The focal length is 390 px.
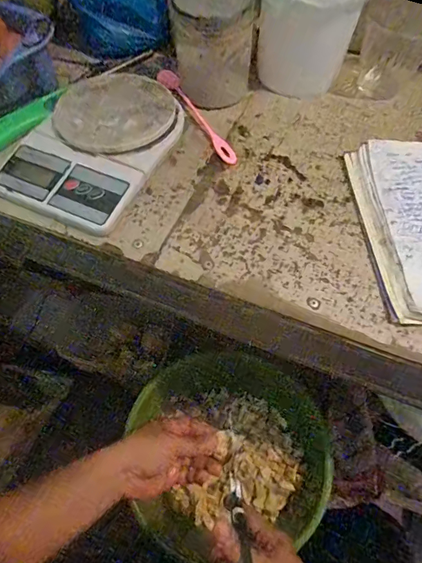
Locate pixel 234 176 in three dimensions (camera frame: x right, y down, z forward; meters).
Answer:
(0.026, -0.115, 0.431)

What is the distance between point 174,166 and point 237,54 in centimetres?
14.8

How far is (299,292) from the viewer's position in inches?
13.97

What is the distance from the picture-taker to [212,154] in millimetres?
449

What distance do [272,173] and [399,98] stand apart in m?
0.218

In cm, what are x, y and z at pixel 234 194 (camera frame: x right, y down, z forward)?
(2.4, -9.2, 41.7)

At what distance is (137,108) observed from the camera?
44.1cm

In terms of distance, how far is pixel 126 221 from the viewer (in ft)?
1.289

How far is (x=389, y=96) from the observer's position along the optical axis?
51.2 centimetres

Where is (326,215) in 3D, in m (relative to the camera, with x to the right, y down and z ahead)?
(0.118, -0.067, 0.404)

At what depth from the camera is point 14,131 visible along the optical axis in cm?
44.5

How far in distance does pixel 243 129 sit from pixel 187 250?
19.0 cm

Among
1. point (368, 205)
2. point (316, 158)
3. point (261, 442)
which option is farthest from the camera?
point (261, 442)

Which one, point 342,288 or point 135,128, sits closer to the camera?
point 342,288

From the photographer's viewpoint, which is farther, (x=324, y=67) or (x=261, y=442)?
(x=261, y=442)

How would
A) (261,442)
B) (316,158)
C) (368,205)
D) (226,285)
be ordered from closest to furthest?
(226,285) → (368,205) → (316,158) → (261,442)

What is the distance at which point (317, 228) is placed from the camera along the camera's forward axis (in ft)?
1.297

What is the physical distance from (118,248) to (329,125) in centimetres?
29.7

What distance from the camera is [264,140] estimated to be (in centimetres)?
46.2

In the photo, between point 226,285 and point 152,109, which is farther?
point 152,109

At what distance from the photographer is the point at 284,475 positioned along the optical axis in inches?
23.30

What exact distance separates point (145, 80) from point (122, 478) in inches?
18.11

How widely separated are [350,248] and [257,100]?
0.243 m
